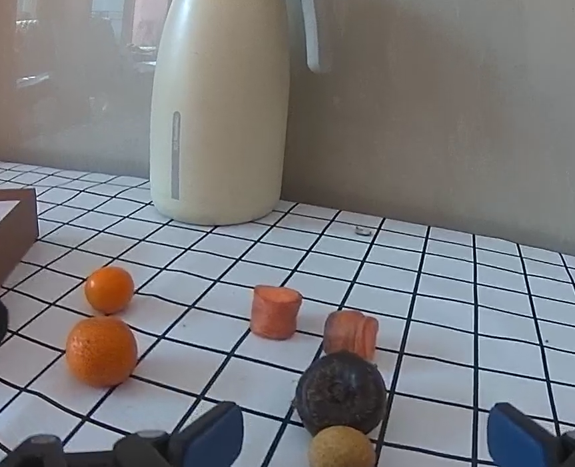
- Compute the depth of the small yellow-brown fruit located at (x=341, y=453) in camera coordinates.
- Close to 189 millimeters.
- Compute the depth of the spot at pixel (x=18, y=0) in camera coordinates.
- Close to 621 millimeters.
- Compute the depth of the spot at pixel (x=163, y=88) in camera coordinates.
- Close to 440 millimeters.
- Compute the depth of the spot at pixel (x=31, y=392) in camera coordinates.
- Close to 239 millimeters.
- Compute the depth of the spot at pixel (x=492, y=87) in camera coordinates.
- Close to 463 millimeters.
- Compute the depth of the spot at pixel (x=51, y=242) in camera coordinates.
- Close to 422 millimeters.
